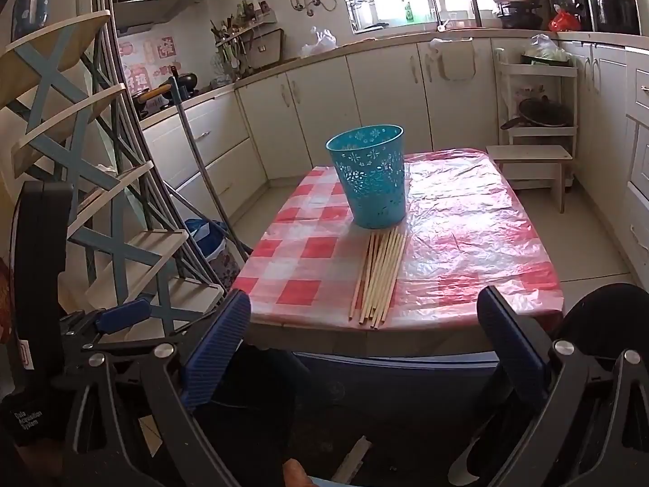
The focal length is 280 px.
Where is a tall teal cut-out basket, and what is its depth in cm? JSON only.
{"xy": [368, 160], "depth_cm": 43.0}
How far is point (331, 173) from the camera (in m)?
0.758
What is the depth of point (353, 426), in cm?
53.0
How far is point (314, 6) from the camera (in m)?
1.553
